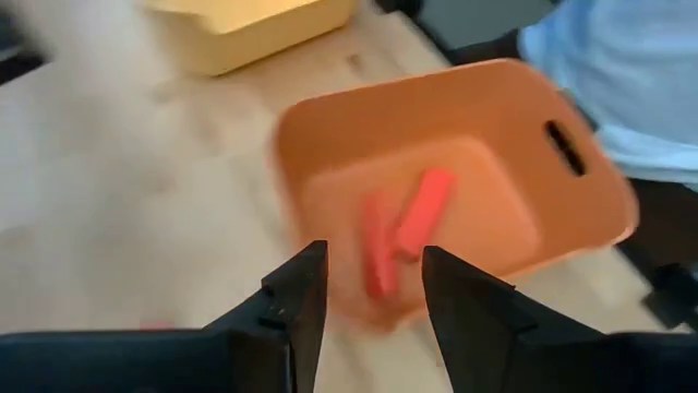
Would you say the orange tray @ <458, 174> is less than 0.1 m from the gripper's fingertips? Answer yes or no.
No
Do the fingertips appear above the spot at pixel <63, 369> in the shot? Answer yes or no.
Yes
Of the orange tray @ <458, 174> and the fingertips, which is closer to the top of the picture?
The orange tray @ <458, 174>
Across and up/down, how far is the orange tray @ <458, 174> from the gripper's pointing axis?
Right 0.079 m; down 0.026 m
